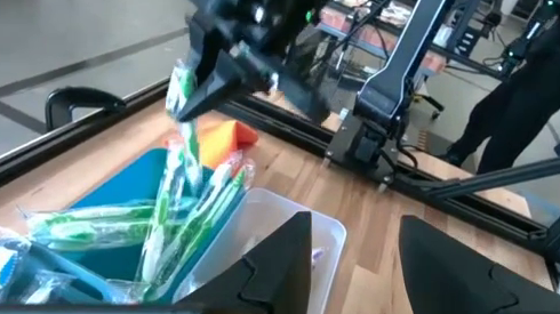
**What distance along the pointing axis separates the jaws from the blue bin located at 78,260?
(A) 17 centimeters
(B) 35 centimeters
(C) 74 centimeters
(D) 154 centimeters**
A

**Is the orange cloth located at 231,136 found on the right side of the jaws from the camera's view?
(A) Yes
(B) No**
B

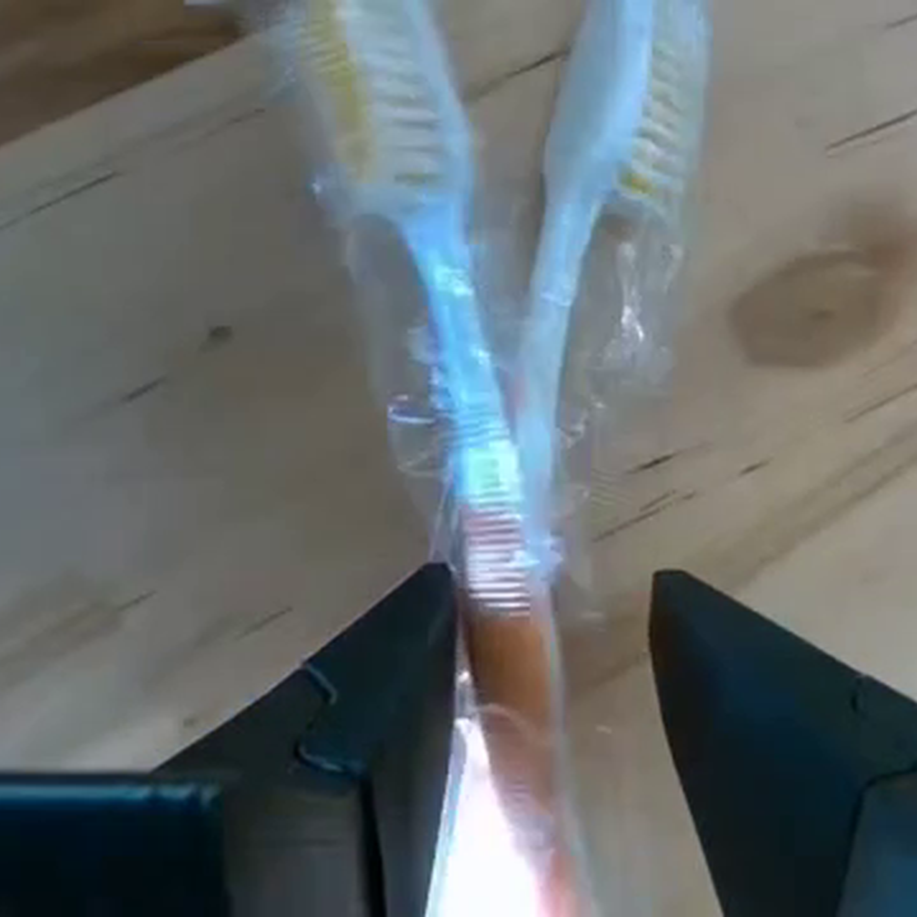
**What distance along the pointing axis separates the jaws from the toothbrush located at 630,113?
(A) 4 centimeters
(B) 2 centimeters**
B

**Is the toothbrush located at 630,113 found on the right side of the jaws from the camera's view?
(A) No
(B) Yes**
B

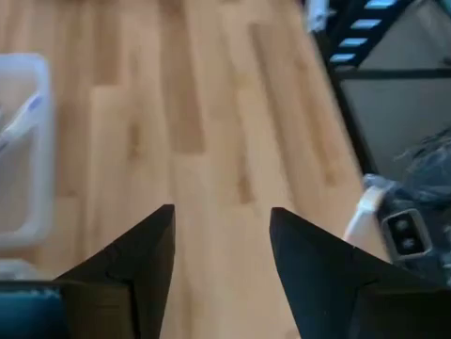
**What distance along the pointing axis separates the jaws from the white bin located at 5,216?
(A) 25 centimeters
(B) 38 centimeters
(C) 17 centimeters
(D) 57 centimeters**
C

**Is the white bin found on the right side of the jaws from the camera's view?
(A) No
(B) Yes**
A

